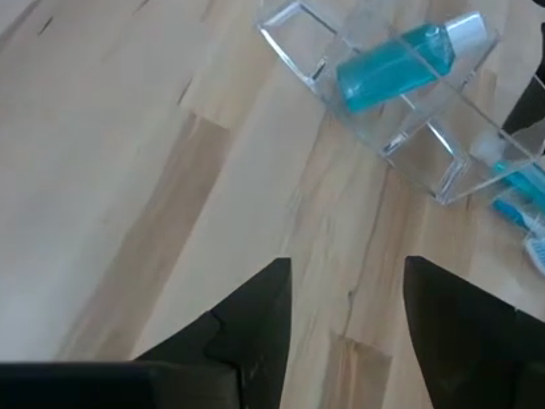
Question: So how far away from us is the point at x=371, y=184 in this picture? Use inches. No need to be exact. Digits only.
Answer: 11

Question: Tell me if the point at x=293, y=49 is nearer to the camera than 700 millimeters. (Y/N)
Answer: Y

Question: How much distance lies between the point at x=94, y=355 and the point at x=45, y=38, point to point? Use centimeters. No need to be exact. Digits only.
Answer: 17

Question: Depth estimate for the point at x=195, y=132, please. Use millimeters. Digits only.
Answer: 249

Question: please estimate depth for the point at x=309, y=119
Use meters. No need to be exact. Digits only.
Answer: 0.28

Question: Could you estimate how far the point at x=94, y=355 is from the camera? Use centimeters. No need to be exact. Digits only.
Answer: 20

